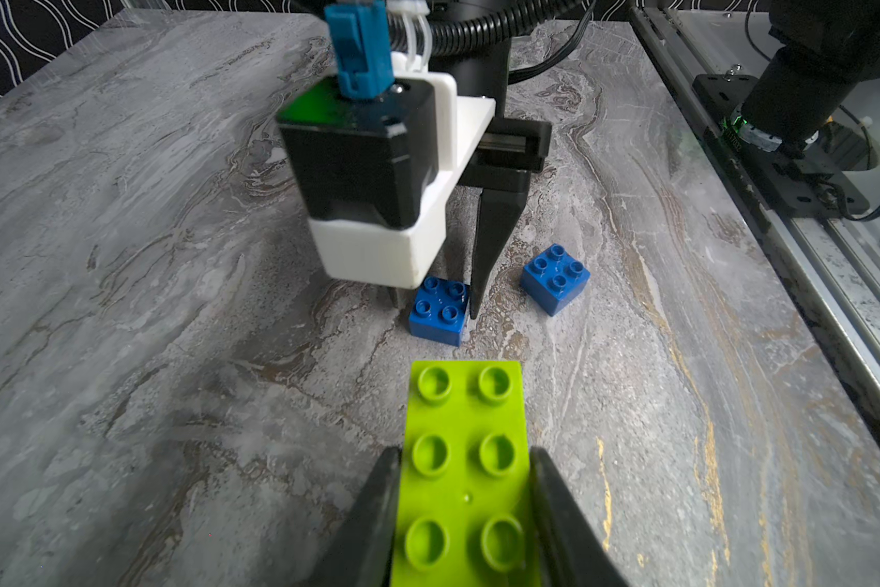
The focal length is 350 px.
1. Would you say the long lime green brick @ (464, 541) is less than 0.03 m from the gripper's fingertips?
Yep.
